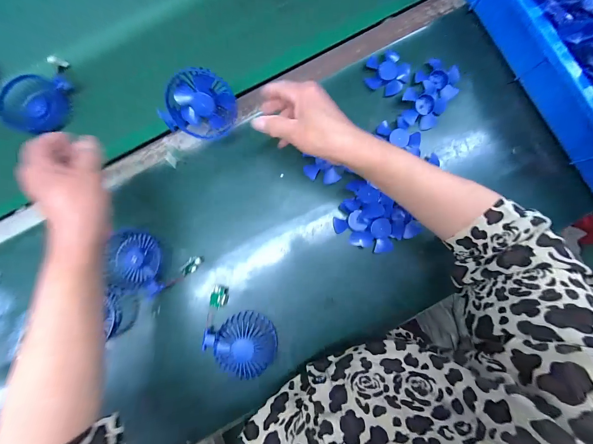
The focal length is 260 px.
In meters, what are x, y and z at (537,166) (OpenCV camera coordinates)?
(0.401, -0.092, 0.427)

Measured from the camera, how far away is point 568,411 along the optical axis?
17.0cm

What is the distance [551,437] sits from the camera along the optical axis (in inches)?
6.26

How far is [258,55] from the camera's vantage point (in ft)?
1.58

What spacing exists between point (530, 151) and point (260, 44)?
0.50 meters

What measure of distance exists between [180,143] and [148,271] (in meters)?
0.20

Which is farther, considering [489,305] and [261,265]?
[261,265]

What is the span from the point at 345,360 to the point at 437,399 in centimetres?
10.0

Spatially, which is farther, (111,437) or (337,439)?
(111,437)

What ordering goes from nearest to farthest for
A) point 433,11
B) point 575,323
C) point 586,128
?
point 575,323 → point 586,128 → point 433,11

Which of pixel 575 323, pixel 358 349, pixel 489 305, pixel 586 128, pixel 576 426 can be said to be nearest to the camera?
pixel 576 426

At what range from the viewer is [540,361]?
0.20m

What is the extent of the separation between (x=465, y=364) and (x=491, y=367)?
29 millimetres

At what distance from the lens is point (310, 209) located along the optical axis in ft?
1.35

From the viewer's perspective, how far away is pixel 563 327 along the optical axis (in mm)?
201

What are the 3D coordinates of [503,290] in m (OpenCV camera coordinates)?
(0.204, 0.067, 0.253)

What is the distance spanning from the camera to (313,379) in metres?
0.29

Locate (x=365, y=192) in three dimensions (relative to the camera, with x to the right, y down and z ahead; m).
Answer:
(0.103, -0.045, 0.381)

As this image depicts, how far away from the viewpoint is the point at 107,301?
35.7cm

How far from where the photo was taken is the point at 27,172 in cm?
25.4

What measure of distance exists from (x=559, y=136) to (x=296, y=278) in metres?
0.47

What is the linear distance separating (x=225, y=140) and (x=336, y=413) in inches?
14.68

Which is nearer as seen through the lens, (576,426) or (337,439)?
(576,426)
